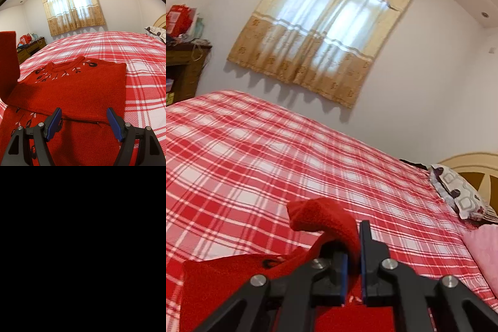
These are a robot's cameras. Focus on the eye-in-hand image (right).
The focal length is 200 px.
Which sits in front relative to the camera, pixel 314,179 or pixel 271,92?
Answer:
Pixel 314,179.
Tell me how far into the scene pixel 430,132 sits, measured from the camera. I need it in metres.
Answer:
Roughly 2.06 m.
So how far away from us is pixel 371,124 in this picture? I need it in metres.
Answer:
Roughly 2.13 m.
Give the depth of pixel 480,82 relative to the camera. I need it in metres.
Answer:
Roughly 1.44 m.
